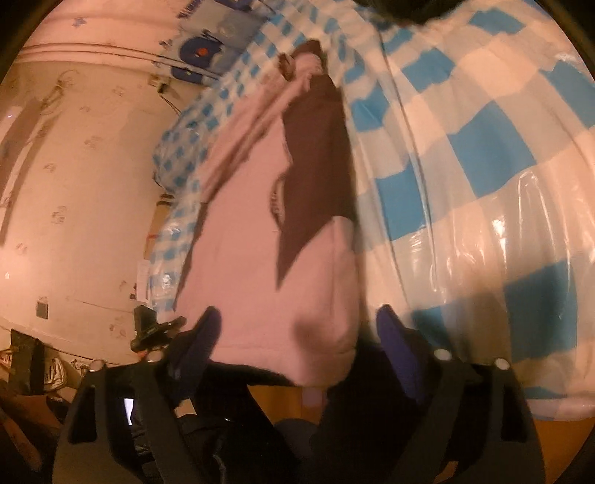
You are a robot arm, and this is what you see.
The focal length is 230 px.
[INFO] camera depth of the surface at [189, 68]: 813 mm
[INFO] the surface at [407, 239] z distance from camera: 177 mm
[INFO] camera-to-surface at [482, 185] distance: 126 mm
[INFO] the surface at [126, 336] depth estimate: 948 mm
